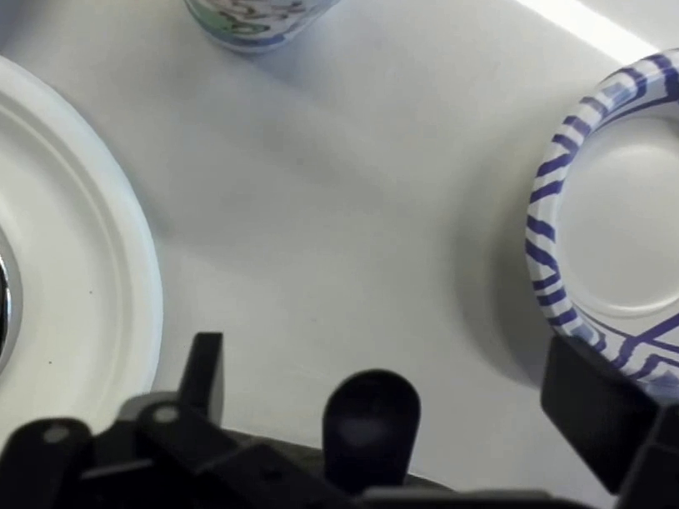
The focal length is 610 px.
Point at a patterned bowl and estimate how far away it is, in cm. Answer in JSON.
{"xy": [661, 219], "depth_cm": 30.3}
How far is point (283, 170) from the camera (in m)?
0.28
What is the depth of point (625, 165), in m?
0.30
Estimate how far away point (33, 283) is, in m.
0.27
